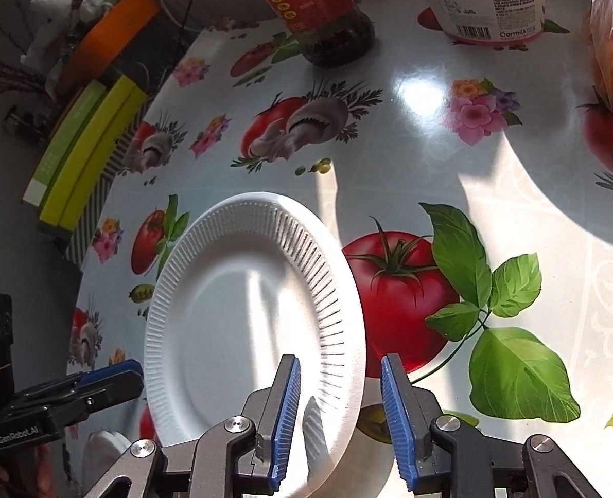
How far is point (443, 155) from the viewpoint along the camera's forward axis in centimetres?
14.7

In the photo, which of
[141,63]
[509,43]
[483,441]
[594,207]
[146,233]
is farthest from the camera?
[141,63]

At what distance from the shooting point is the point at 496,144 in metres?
0.133

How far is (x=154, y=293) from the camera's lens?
0.210 m

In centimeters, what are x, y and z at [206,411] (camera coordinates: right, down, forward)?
(-6.1, 9.3, 16.2)

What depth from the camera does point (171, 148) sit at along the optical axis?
347 mm

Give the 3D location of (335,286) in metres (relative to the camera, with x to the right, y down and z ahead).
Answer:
(0.012, 0.015, 0.126)

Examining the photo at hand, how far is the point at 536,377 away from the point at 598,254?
5.8 centimetres

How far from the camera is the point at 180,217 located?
0.263m

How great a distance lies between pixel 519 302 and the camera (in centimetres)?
10.2

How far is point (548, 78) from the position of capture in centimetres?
12.8

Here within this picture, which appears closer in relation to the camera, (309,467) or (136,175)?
(309,467)

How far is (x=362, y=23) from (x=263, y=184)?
156 millimetres

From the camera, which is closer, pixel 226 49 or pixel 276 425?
pixel 276 425

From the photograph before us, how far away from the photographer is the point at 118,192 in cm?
34.9

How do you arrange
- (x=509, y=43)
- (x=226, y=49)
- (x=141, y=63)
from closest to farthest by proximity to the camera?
(x=509, y=43)
(x=226, y=49)
(x=141, y=63)

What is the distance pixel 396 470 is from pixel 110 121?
587mm

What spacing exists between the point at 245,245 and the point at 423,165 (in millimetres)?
105

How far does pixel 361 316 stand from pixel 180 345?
5.34 inches

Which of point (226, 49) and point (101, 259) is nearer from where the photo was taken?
point (101, 259)

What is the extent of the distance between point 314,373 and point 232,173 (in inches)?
6.81

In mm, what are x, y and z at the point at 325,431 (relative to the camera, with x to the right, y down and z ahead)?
(6, 70, 107)

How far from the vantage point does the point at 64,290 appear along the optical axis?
1.417 feet
